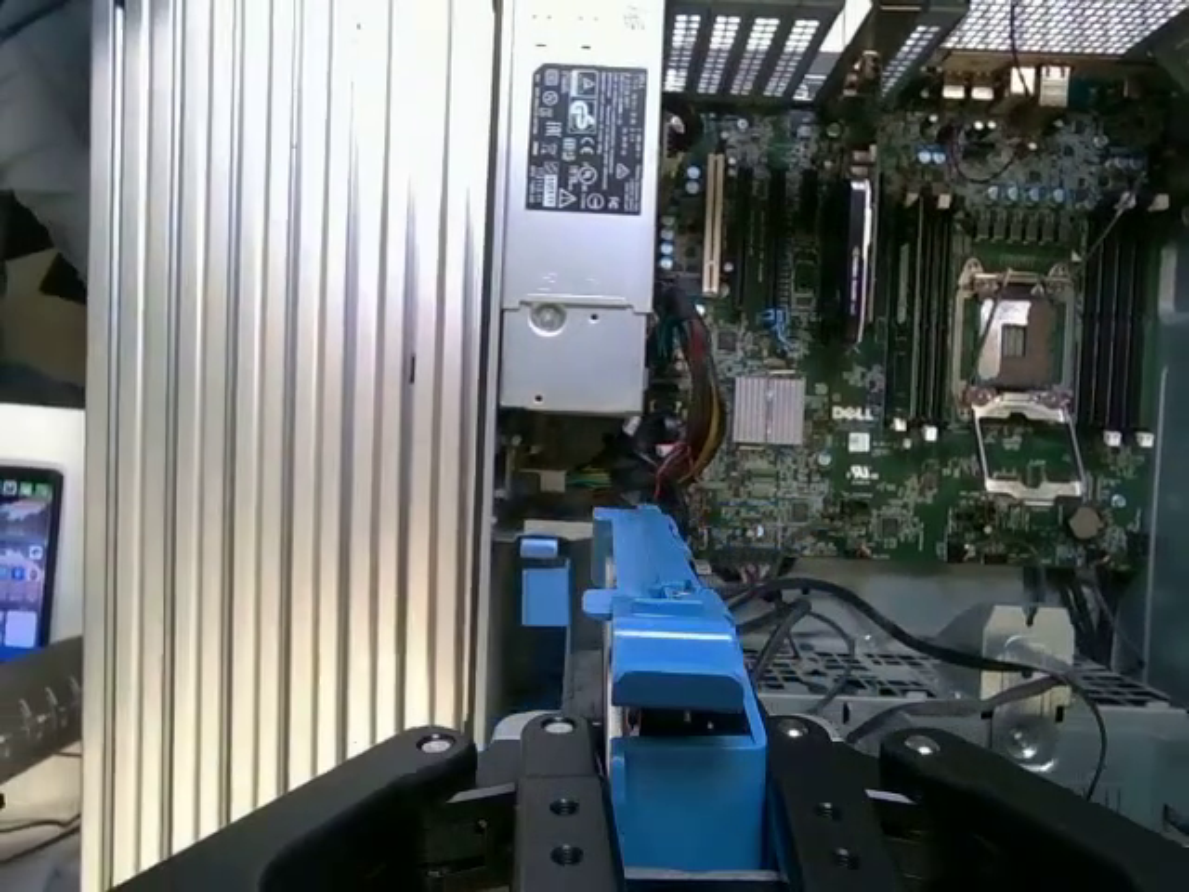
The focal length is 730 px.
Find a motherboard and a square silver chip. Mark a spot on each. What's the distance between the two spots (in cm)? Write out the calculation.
Motherboard: pixel (926, 288), depth ≈ 45.4 cm
Square silver chip: pixel (770, 404), depth ≈ 45.8 cm
Offset in the image plane ≈ 12.2 cm
Depth offset = 45.8 - 45.4 = 0.4 cm
Distance = √(offset in the image plane² + depth offset²) = √(12.2² + 0.4²) = 12.2 cm
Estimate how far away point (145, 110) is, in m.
0.485
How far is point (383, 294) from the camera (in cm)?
48.6
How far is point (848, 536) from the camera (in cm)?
46.7
